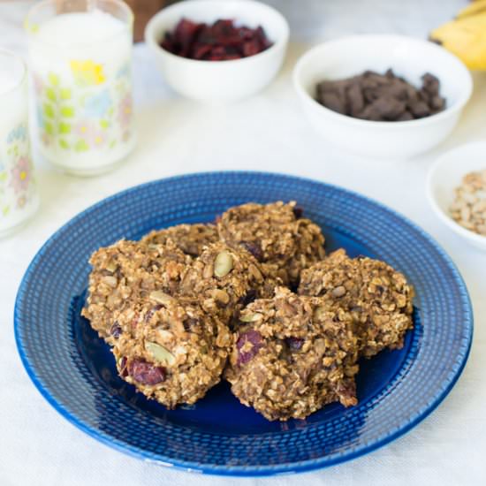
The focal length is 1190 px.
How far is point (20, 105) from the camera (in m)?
0.651
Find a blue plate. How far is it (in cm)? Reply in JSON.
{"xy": [220, 413], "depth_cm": 56.9}
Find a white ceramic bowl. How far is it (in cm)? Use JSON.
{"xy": [382, 60], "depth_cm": 78.8}
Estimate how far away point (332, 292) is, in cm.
58.6
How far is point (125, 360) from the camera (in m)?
0.556
